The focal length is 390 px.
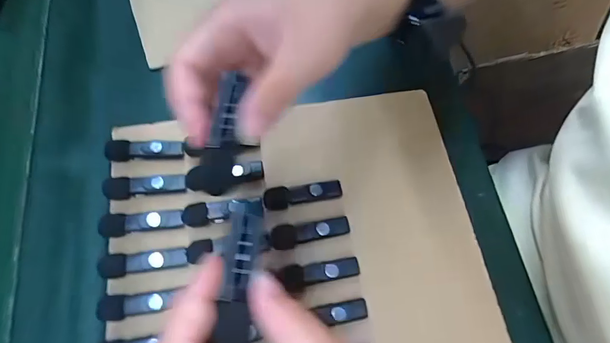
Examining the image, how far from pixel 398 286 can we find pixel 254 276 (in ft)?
0.785

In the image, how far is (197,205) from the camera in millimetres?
325

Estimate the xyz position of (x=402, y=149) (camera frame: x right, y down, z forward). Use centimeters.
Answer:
(9.2, -2.1, 36.7)

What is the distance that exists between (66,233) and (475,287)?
365 mm

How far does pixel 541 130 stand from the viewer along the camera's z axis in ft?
2.143

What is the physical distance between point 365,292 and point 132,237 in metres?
0.212

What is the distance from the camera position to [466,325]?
1.143 feet

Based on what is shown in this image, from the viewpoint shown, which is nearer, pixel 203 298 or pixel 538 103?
pixel 203 298

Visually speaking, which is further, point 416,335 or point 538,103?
point 538,103

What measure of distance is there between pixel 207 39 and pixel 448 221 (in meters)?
0.281

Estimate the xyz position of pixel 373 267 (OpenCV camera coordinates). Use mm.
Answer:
(66, 92, 376)

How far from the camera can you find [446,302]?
359mm

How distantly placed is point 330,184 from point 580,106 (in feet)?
0.603

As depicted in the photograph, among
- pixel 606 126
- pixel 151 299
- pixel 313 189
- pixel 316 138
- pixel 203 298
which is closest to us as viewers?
pixel 203 298

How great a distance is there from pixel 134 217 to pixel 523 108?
2.004ft

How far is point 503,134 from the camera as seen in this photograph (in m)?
0.669

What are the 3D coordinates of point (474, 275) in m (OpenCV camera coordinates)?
(0.156, 0.095, 0.360)

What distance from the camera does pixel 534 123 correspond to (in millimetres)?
651

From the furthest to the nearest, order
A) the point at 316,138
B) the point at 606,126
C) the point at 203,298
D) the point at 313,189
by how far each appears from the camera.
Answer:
the point at 316,138 > the point at 313,189 > the point at 606,126 > the point at 203,298

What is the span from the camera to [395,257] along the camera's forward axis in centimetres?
37.6

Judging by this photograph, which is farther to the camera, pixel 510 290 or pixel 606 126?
pixel 510 290

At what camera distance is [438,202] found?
0.373 meters

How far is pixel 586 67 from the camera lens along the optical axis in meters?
0.590
